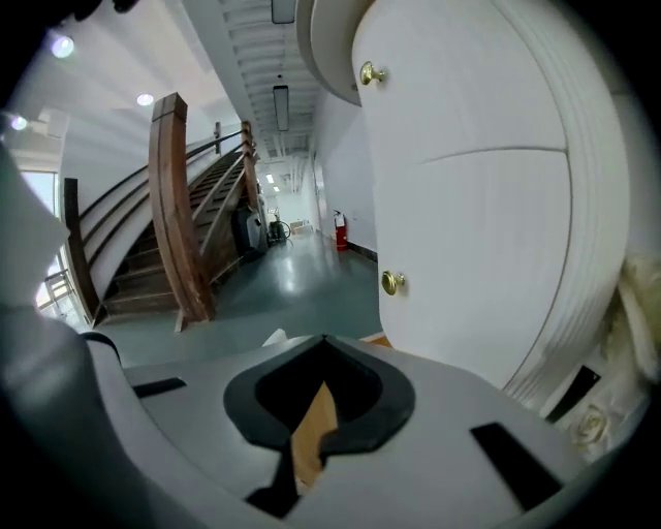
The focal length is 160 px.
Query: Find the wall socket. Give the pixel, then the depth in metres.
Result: no wall socket visible
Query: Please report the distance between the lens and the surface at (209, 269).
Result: 1.12 m
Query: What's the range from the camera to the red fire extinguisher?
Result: 2.08 m
